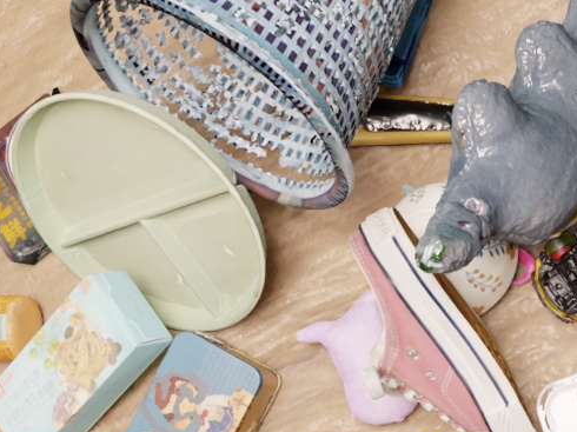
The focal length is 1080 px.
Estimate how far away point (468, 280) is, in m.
0.818
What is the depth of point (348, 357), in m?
0.858
